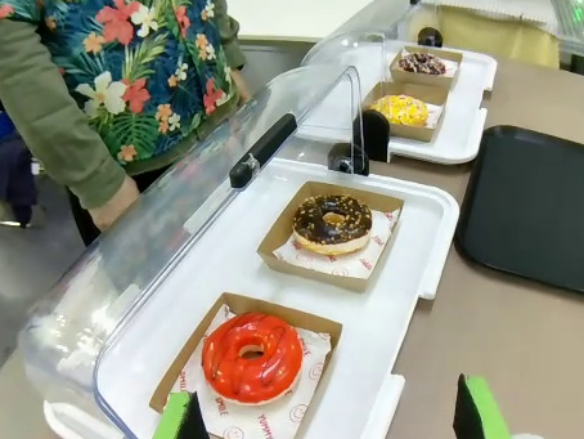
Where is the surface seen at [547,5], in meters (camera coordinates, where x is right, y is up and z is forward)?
(1.013, 0.875, 1.540)

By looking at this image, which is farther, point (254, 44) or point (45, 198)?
point (45, 198)

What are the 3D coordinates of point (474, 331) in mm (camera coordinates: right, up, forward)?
(188, -113, 445)

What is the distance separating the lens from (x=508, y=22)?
147.3cm

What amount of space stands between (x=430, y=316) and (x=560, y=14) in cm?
186.9

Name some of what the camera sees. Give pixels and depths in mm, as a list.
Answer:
- black tray (549, 204): 582 mm
- red donut (252, 358): 423 mm

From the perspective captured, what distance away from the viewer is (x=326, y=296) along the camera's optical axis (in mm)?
496

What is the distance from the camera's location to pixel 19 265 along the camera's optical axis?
1896mm

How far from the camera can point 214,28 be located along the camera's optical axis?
2.594ft

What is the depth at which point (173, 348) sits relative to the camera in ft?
1.504

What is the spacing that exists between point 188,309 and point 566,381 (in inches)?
15.96

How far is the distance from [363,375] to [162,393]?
0.189 meters

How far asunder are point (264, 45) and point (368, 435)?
1112 millimetres

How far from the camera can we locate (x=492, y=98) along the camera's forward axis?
2.709ft

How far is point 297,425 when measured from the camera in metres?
0.377

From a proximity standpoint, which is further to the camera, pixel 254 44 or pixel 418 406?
pixel 254 44

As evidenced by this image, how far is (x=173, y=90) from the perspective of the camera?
0.728 meters

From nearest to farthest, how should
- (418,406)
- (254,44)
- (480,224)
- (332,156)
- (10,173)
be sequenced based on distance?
(418,406), (480,224), (332,156), (254,44), (10,173)
